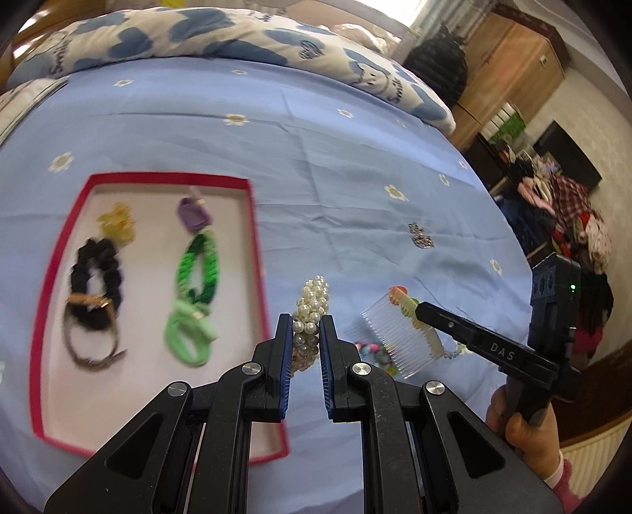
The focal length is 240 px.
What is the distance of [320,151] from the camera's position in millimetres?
408

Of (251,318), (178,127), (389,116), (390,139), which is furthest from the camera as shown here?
(389,116)

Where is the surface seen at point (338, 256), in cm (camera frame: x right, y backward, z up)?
(4.1, -29.5, 0.4)

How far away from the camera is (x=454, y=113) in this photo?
65.70 inches

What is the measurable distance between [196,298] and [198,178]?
0.15m

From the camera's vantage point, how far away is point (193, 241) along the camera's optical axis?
21.9cm

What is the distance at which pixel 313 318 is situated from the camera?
12.3 centimetres

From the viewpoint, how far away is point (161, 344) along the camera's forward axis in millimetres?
168

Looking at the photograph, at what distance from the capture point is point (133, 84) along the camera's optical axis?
0.34m

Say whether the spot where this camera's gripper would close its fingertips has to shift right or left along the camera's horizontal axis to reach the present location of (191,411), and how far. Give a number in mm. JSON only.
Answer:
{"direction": "left", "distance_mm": 35}

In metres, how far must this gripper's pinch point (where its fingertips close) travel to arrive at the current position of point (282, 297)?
0.11

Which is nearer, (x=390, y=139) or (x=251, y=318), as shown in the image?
(x=251, y=318)

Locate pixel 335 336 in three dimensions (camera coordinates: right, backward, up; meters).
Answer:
(0.013, -0.101, -0.033)

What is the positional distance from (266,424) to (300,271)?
0.518 ft

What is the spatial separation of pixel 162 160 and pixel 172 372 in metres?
0.27

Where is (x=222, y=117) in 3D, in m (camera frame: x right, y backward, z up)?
(-0.148, -0.370, 0.258)

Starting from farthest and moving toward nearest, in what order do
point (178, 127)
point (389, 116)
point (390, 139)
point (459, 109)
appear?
point (459, 109) > point (389, 116) > point (390, 139) > point (178, 127)

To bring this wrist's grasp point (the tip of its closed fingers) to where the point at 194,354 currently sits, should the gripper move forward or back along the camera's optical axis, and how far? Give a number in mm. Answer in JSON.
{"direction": "forward", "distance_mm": 41}

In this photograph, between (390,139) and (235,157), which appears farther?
(390,139)

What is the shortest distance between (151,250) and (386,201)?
1.214 ft

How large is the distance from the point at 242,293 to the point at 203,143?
9.73 inches

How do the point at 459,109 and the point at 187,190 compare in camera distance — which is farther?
the point at 459,109

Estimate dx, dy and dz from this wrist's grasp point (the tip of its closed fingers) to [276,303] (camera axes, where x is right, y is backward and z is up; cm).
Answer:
(-2.7, -10.1, -0.7)

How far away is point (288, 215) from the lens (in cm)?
30.2

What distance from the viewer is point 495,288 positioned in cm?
40.6

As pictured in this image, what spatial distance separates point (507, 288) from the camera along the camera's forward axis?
433 millimetres

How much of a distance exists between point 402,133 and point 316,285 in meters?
0.76
